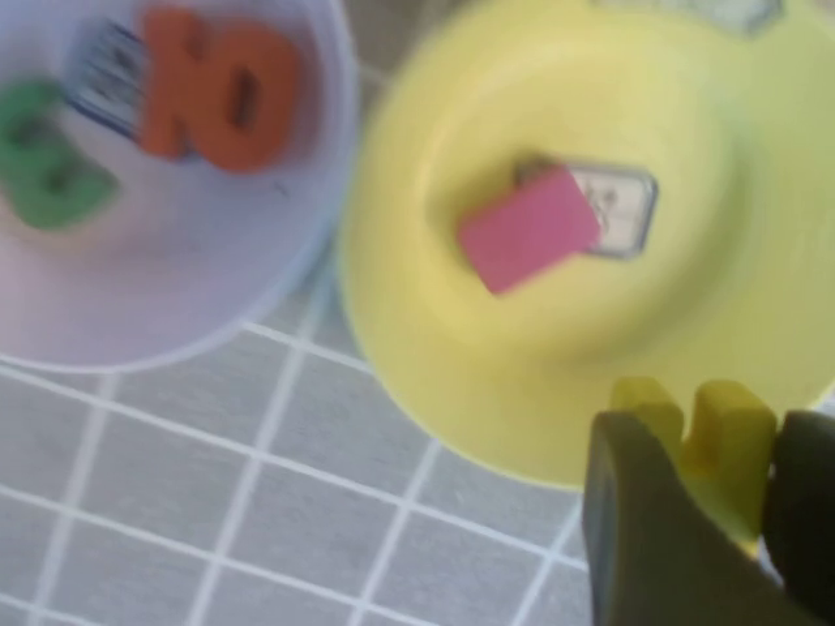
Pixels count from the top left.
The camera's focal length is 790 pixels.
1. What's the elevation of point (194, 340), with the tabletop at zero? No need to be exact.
4 cm
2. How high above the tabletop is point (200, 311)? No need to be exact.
3 cm
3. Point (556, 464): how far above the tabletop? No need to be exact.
4 cm
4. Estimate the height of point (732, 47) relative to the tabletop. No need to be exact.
2 cm
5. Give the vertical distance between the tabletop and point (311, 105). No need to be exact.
0 cm
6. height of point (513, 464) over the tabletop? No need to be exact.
4 cm
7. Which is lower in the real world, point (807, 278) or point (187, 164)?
point (187, 164)
